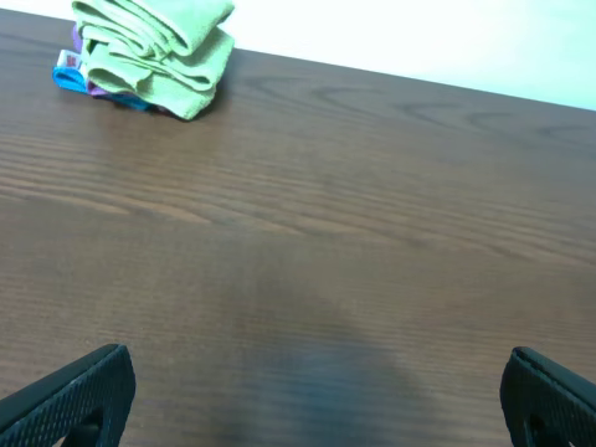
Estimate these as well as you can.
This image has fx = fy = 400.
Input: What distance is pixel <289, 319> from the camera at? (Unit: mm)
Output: 267
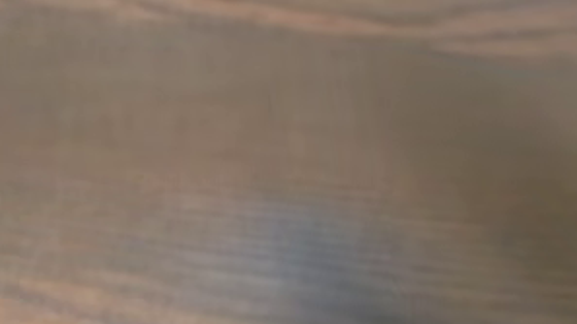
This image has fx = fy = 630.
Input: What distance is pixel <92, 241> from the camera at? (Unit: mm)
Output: 283
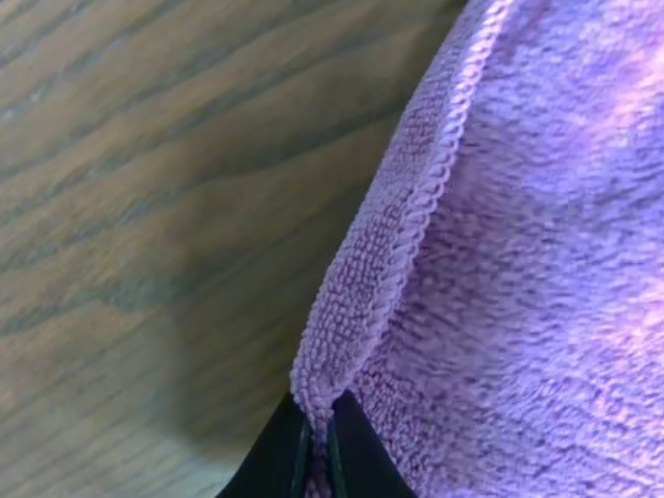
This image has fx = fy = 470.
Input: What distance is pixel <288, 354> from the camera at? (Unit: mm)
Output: 109
